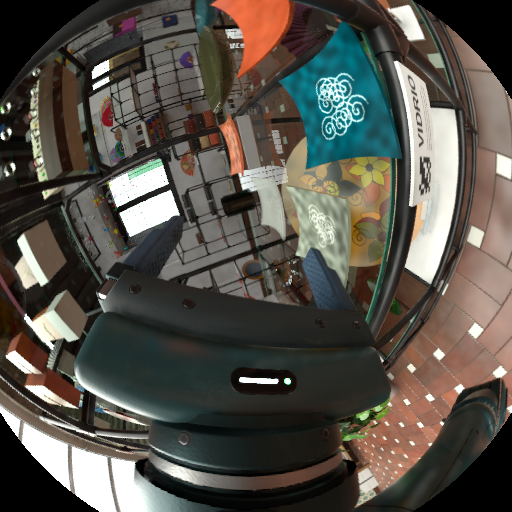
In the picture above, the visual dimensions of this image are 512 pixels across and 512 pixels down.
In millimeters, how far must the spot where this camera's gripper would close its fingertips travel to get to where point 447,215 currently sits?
376

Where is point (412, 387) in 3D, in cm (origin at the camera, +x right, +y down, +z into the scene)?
(96.8, 81.3, 59.5)

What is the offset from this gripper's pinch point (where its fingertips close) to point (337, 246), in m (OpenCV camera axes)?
(0.091, 0.003, 0.021)

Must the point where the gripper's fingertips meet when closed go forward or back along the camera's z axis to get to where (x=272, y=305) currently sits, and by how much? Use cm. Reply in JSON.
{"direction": "back", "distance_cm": 8.4}

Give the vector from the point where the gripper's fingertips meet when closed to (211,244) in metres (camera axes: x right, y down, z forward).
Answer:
(-0.803, -0.197, 3.071)

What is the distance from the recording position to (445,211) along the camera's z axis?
0.647ft

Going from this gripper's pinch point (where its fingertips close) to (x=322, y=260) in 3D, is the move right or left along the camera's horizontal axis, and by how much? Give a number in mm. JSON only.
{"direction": "right", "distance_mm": 62}

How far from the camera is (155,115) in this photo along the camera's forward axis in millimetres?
1737

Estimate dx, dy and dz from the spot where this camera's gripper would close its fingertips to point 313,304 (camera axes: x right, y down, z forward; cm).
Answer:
(10.2, 9.2, 12.7)

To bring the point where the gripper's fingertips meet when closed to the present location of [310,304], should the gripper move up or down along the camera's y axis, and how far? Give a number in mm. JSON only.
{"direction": "down", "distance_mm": 94}

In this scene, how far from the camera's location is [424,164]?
0.211 feet

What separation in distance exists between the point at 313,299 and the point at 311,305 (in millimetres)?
22

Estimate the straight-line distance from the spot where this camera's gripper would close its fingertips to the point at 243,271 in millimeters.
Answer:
1609

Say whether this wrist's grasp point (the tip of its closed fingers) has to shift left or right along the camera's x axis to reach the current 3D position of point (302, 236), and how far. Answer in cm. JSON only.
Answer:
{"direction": "right", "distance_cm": 7.0}

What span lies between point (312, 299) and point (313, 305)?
1.5 cm

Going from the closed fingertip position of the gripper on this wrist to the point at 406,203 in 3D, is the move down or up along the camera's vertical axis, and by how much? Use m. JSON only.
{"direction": "up", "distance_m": 0.022}

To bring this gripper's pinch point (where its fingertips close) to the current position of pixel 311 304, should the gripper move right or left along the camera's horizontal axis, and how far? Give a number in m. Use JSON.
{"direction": "right", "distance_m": 0.100}

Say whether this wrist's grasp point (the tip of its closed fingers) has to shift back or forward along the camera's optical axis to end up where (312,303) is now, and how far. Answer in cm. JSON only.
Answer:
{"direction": "forward", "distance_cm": 12.8}

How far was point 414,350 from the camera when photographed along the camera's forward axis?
607 millimetres
